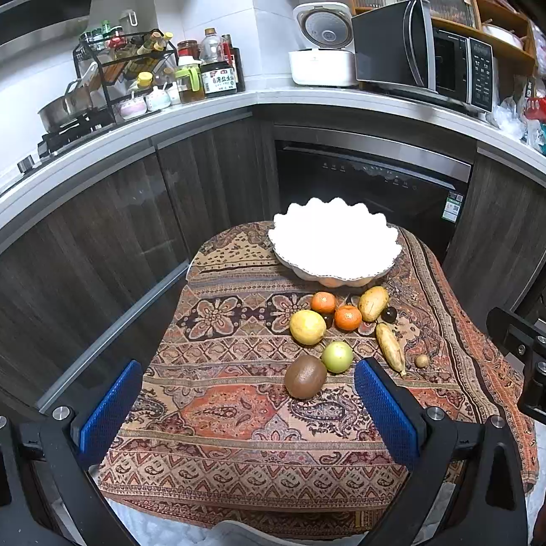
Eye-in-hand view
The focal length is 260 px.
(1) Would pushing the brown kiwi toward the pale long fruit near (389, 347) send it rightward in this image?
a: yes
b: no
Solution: a: yes
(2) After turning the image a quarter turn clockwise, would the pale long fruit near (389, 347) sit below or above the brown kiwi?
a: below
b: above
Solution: a: below
